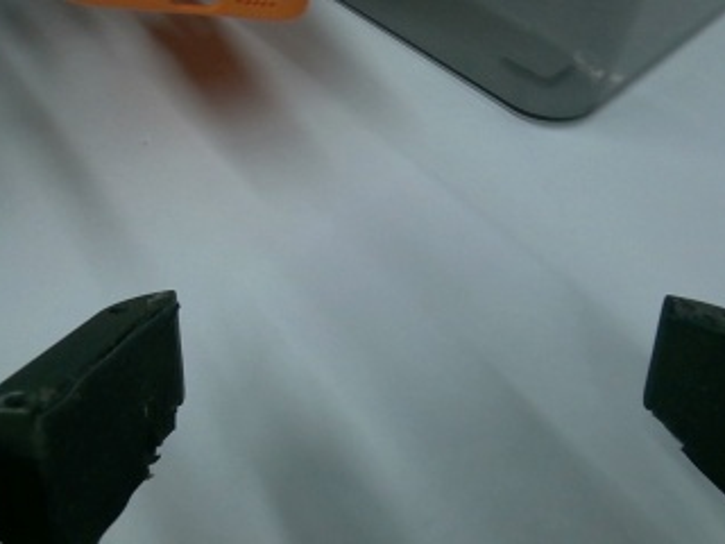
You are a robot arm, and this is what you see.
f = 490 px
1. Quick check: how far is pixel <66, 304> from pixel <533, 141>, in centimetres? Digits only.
15.3
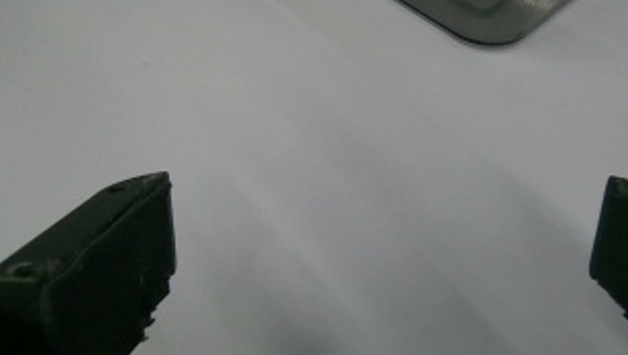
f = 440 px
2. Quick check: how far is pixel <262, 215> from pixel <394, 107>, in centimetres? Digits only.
6.3
